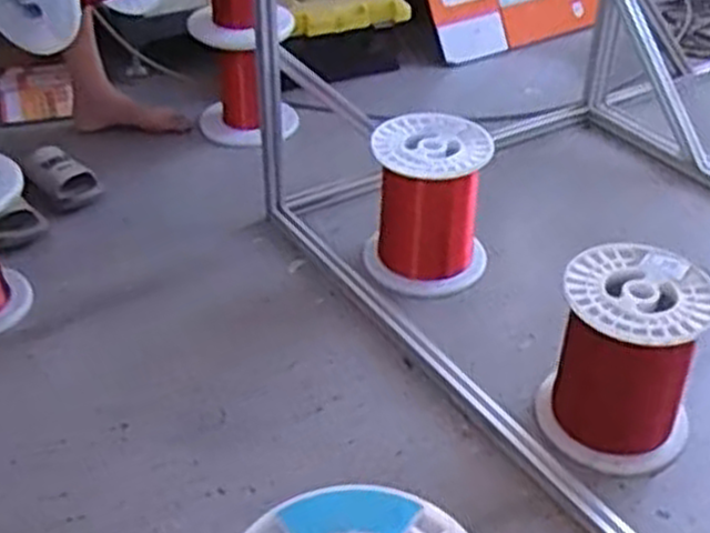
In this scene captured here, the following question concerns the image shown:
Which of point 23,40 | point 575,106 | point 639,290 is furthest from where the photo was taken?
point 575,106

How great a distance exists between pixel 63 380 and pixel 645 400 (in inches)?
32.28

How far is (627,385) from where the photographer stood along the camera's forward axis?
117.7 cm

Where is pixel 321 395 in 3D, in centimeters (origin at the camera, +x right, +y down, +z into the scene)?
(-4.8, 18.5, 128.1)

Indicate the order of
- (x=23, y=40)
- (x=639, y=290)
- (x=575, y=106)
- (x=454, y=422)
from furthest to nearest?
(x=575, y=106) > (x=23, y=40) > (x=454, y=422) > (x=639, y=290)

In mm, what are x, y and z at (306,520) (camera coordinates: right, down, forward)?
(-32, 169, 595)

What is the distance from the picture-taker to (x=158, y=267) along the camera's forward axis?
4.933ft

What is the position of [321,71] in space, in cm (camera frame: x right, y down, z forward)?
(-7.9, -45.5, 209.3)

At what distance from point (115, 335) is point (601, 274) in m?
0.733

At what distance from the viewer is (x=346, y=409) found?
4.155 ft

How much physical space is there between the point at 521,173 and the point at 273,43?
0.633 metres

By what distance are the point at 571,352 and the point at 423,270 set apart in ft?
1.167

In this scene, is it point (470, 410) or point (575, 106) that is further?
point (575, 106)

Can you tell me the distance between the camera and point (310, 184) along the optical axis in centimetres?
167.5

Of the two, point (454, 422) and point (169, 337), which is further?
point (169, 337)

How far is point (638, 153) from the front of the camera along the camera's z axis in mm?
1831

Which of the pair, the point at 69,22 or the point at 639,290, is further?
the point at 69,22

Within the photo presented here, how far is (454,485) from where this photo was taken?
1.145 metres

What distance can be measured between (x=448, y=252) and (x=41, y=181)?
75.4 centimetres

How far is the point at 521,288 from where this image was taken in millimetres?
1496

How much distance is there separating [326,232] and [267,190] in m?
0.136

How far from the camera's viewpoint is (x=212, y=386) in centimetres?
129.6

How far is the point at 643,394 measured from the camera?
1.164 m
